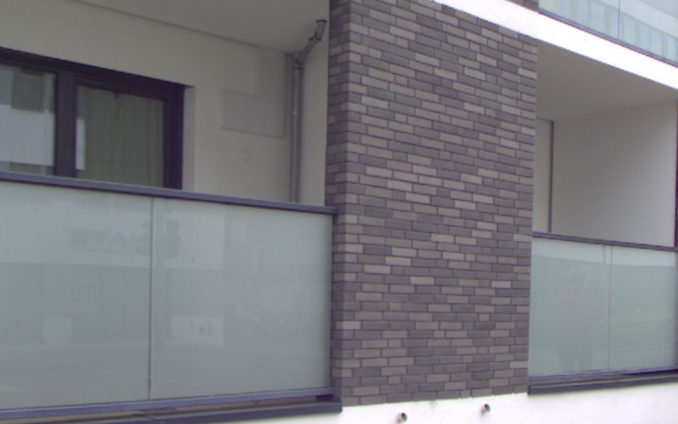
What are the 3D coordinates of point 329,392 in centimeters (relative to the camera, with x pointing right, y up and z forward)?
(-6, -113, 549)

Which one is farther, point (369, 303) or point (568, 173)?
point (568, 173)

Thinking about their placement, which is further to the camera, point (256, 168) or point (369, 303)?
point (256, 168)

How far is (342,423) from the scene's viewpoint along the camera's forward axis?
5381 millimetres

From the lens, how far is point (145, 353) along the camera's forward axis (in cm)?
458

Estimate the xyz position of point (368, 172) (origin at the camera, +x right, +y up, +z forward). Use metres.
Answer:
(0.19, 0.24, 5.58)

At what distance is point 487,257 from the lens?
6377 millimetres

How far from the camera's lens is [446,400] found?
19.8ft

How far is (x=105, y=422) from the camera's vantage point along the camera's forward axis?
422 centimetres

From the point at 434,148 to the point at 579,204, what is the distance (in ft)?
13.5

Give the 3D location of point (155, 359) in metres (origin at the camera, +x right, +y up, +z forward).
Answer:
(-1.01, -0.77, 4.60)

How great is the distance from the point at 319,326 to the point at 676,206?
4918 millimetres

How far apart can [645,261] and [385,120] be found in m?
3.86

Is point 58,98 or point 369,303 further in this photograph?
point 58,98

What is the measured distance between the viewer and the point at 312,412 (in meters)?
5.24

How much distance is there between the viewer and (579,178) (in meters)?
9.64

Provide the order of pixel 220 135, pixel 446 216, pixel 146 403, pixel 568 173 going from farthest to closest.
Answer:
1. pixel 568 173
2. pixel 220 135
3. pixel 446 216
4. pixel 146 403

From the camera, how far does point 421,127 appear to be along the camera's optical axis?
5990 millimetres

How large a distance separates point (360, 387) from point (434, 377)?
71 cm

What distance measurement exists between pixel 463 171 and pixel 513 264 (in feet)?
2.84

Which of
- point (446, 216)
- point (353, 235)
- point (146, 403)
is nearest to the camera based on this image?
point (146, 403)

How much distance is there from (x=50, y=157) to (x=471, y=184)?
3086 millimetres

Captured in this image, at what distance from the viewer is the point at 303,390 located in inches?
206
